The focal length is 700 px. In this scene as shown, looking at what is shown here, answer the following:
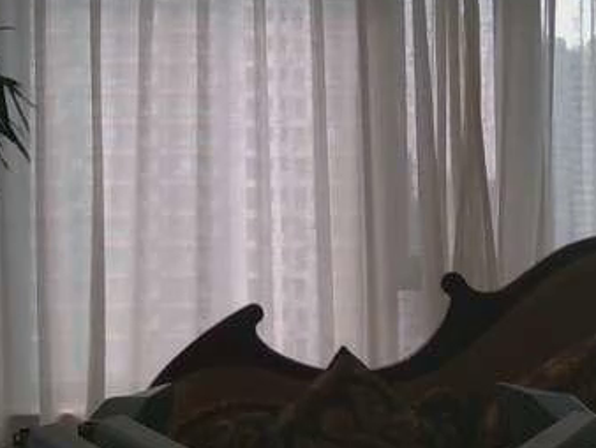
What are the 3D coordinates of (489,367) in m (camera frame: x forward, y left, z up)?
(1.827, -0.507, -0.380)

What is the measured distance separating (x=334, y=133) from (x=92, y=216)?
0.90m

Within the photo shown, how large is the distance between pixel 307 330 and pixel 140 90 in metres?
1.03

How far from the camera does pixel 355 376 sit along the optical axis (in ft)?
5.22

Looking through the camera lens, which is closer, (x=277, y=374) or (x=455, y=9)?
(x=277, y=374)

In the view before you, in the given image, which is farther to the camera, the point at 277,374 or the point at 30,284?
the point at 30,284

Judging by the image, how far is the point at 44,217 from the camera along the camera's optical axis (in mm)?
2403

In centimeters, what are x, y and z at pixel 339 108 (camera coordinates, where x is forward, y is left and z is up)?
(249.8, -14.8, 41.7)

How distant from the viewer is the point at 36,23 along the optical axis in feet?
7.97

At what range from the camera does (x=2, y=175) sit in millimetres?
2402

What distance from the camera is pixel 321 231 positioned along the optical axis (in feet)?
8.08

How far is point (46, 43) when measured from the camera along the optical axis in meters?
2.43

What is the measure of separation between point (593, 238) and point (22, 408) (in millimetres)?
1926

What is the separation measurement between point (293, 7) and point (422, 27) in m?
0.47

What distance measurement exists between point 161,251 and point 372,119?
889 mm

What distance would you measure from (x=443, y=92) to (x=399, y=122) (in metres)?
0.20

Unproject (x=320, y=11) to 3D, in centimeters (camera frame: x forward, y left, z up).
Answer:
(250.4, -7.8, 76.7)

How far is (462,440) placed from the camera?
65.00 inches

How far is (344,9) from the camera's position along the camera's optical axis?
8.252ft

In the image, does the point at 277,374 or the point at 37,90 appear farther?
the point at 37,90

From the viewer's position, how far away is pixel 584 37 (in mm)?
2597
